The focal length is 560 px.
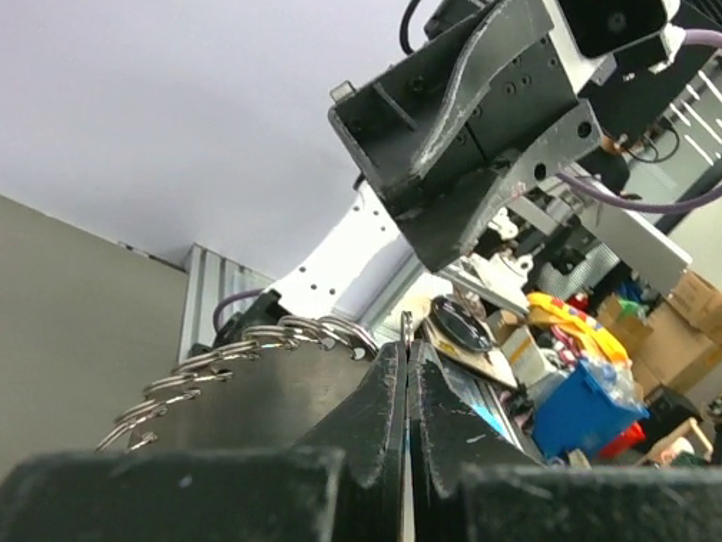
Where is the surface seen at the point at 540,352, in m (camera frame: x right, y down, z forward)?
(0.966, 0.434, 2.931)

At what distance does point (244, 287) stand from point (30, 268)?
27.6 centimetres

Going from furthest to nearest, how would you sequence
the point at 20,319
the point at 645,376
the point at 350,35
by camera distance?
the point at 645,376
the point at 350,35
the point at 20,319

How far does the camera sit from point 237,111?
716 mm

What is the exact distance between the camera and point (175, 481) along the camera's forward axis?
34 mm

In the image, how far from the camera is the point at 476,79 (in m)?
0.204

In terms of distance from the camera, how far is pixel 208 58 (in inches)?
26.54

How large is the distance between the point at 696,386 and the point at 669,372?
0.421 meters

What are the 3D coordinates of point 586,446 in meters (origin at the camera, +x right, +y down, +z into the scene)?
(1.123, 0.873, 2.679)

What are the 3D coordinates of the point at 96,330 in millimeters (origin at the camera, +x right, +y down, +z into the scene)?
(-267, 61, 586)

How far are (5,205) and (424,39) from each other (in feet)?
1.729

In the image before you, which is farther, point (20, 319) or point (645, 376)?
point (645, 376)

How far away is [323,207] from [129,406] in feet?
1.301

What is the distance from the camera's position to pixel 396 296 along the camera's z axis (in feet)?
2.972

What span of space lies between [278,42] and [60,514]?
709 millimetres

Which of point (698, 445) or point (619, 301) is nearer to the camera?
point (698, 445)

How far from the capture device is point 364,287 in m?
0.904

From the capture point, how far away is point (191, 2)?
25.16 inches

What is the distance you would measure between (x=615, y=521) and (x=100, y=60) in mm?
741

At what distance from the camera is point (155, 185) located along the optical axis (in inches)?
29.56

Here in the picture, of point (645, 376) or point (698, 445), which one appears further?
point (645, 376)

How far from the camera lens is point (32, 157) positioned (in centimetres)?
70.0

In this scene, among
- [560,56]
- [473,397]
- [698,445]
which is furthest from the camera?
[698,445]
